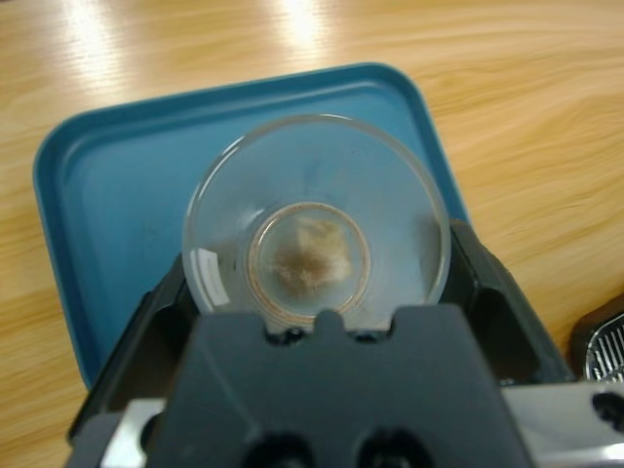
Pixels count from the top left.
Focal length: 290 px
[request] The point at (x=471, y=20) from the point at (x=527, y=141), distance, in cm? Roughly is fine. Format: JSON
[reply] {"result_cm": 11}
[request] I need to know if the point at (x=33, y=352) is closer than 40 cm to the camera. Format: JSON
[reply] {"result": true}
[request] Looking at this photo, what's the depth of the point at (x=71, y=125), in cm? Roughly is fine. Format: JSON
[reply] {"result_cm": 16}
[request] Measure the point at (x=305, y=108) to the point at (x=71, y=125), straight line. [cm] Roughly is fine. Format: JSON
[reply] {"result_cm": 14}
[request] Report the depth value at the point at (x=305, y=108). [cm] Roughly is fine. Format: JSON
[reply] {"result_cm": 20}
[request] what is distance between the point at (x=33, y=352) and the point at (x=370, y=122)
[cm] Roughly is fine. Format: JSON
[reply] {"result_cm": 24}
